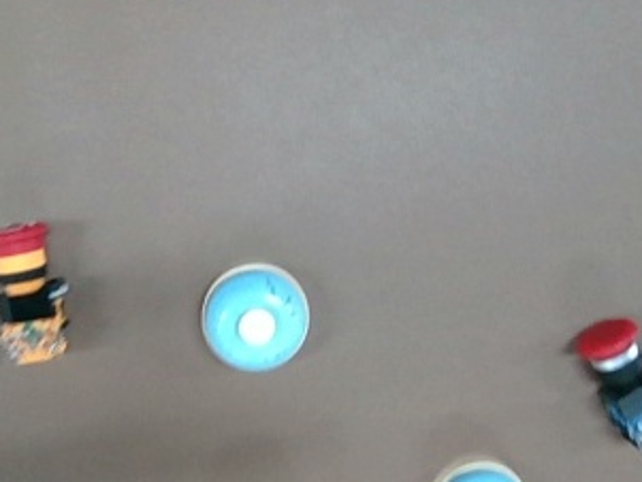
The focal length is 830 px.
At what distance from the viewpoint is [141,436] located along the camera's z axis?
49.9cm

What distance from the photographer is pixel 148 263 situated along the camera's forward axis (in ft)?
1.613

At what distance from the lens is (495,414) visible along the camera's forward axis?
0.520 meters

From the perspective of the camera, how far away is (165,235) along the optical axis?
491 millimetres

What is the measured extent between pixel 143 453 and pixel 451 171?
25.5 centimetres

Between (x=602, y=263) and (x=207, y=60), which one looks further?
(x=602, y=263)

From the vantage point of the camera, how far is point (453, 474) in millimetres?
515

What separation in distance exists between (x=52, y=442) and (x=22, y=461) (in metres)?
0.022

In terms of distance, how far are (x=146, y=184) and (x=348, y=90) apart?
0.131 meters

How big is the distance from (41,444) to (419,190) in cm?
27.8

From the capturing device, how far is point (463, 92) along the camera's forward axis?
1.648ft

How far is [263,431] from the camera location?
0.507 metres

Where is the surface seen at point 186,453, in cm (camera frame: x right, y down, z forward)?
(-8.4, 13.2, 50.2)

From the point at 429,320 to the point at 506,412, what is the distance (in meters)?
0.079

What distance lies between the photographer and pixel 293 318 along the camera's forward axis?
1.556 feet

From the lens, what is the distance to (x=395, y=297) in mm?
508

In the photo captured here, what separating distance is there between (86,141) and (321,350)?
18.7 cm

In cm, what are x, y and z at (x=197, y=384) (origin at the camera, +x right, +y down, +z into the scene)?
(-7.6, 8.9, 50.0)

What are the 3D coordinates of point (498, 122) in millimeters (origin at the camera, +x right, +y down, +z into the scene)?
(105, -70, 505)

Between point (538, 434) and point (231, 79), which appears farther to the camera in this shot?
point (538, 434)
